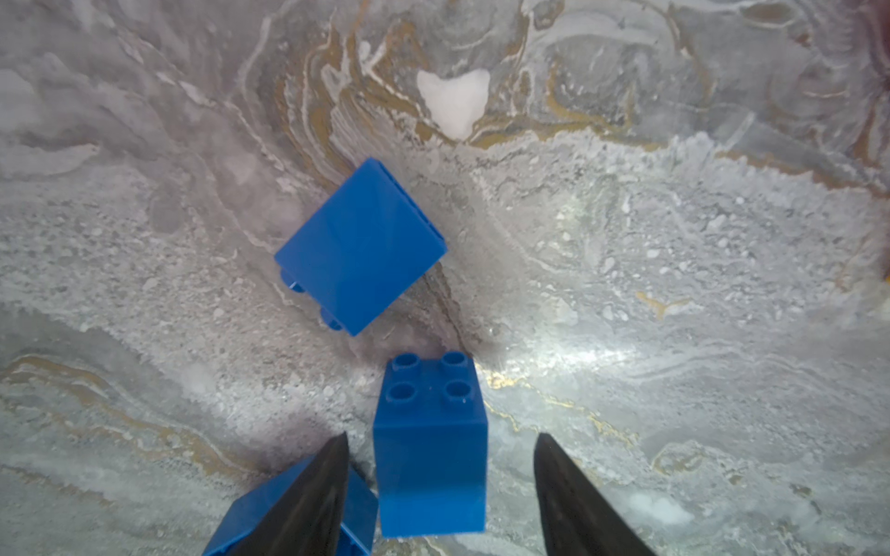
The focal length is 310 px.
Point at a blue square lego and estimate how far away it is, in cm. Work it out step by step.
Position in the image: (369, 244)
Opposite edges: (311, 295), (412, 200)
Span in pixels = √((412 - 311)² + (295 - 200)²) = 139 px
True span ≈ 3.9 cm
Depth = focal length × true span / span in pixels = 310 × 3.9 / 139 = 8.7 cm
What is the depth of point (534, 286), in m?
0.11
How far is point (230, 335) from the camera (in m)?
0.11
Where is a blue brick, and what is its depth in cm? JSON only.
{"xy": [248, 508], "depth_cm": 11.4}
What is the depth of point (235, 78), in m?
0.09
